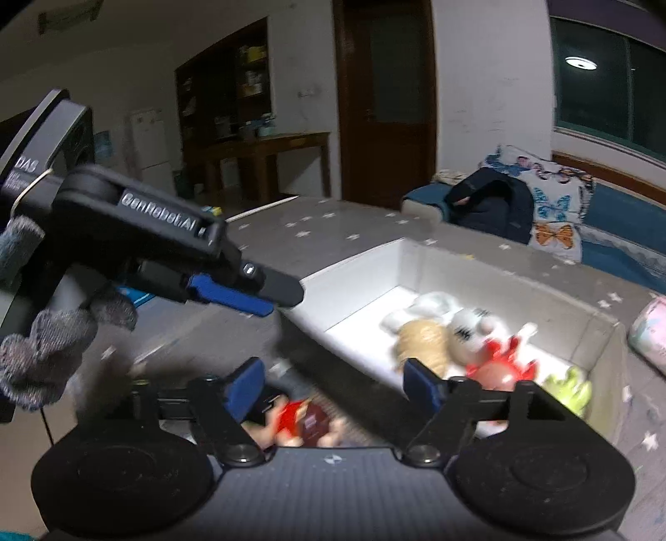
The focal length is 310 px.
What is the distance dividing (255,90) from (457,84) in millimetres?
2183

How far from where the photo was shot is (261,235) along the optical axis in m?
0.601

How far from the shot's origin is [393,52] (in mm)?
1847

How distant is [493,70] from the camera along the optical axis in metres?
1.336

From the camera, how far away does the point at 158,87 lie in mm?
3164

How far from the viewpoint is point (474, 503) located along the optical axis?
0.039 m

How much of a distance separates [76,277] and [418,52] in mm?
2486

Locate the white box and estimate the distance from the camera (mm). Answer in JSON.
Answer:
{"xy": [358, 266], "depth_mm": 339}

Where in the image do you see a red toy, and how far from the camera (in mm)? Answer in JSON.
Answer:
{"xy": [302, 420], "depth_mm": 188}

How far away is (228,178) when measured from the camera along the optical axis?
3961mm

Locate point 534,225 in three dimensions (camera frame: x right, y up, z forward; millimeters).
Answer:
(960, 305, 1233)

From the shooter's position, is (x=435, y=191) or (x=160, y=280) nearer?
(x=160, y=280)

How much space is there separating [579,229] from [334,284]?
5.086ft

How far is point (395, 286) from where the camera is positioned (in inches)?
15.99

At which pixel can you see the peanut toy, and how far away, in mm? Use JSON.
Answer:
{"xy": [423, 339], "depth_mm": 272}

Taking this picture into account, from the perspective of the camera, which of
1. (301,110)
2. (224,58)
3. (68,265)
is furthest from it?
(224,58)

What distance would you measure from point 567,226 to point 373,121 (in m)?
1.714

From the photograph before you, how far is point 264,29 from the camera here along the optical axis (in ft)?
7.243

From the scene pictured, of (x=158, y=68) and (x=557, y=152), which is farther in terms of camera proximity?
(x=158, y=68)

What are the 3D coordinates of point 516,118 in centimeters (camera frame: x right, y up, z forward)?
(109.4, 102.1, 140.3)
